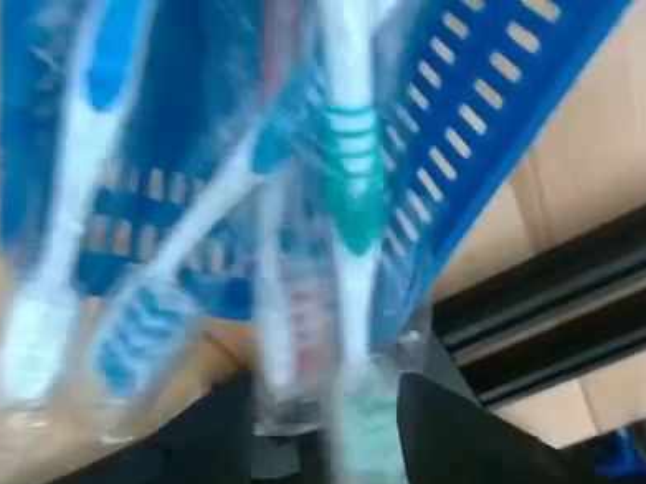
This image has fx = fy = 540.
left or right to line up w/ the blue bin at x=508, y=99? Right!
Give the vertical distance between the gripper's pointing direction and the blue bin at x=508, y=99 in the hand-mounted camera view. Target offset 5.5 cm up.
Moving forward 10 cm along where it's aimed, does the hand stay short of the blue bin at x=508, y=99? No
